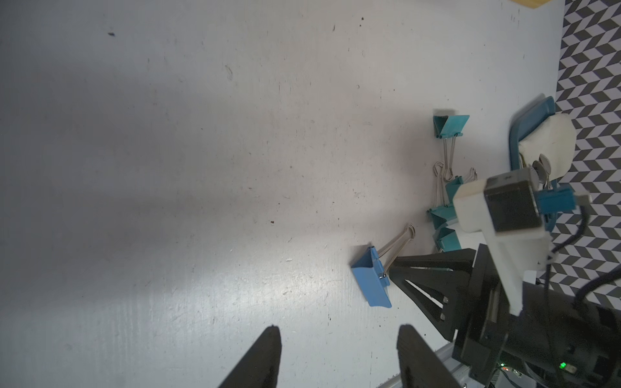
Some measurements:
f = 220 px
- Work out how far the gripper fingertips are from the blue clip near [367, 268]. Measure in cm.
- ~12.1 cm
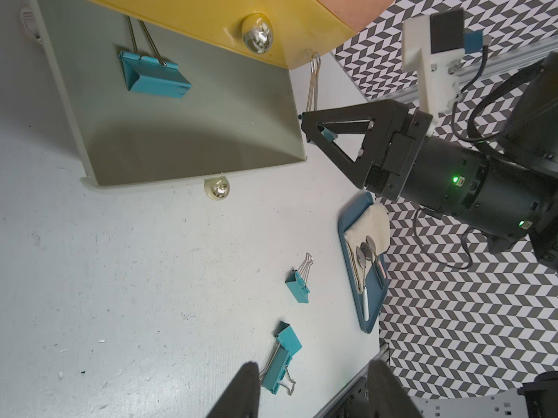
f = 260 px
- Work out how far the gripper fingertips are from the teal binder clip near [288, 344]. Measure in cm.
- ~32.8 cm
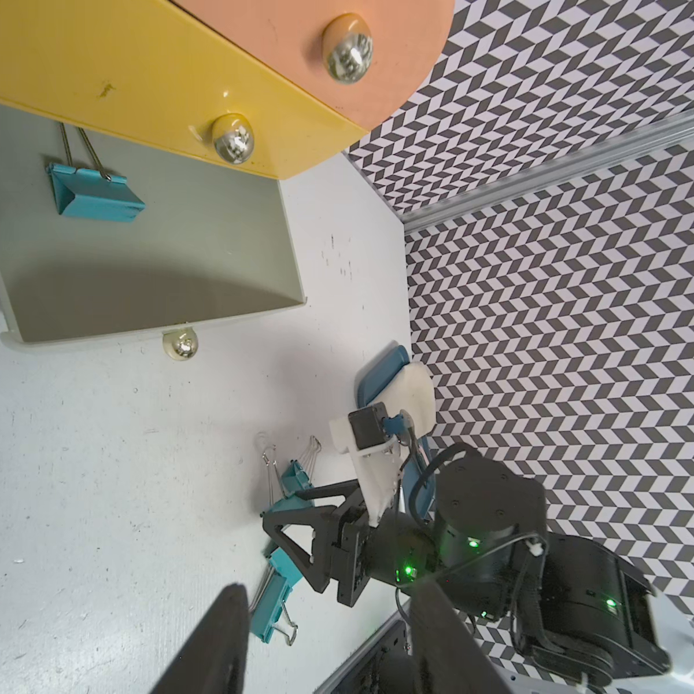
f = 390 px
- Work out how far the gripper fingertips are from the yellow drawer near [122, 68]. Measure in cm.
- ~19.4 cm
